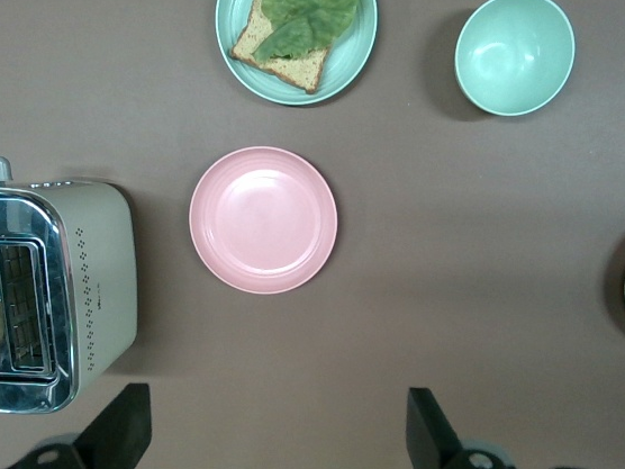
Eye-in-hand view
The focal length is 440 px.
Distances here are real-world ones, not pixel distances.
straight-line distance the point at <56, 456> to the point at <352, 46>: 55.2 centimeters
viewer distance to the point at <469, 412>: 63.3 centimeters
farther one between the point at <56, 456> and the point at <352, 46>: the point at <352, 46>
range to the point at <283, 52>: 54.3 centimeters
